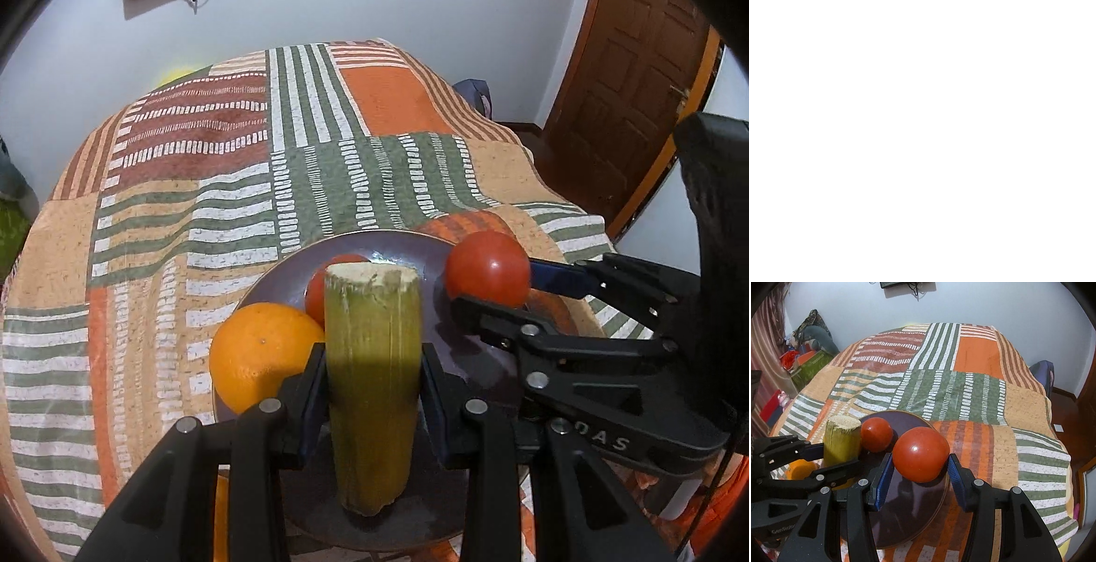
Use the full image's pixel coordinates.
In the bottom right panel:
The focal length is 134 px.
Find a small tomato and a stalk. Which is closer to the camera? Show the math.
Small tomato: at (876, 434), depth ≈ 15.2 cm
Stalk: at (841, 441), depth ≈ 10.1 cm
Depths: 10.1 < 15.2
Closer to the camera: stalk
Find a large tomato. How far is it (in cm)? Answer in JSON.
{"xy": [921, 454], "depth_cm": 9.8}
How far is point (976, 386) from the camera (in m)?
0.231
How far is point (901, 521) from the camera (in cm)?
10.6
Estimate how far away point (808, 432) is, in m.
0.247
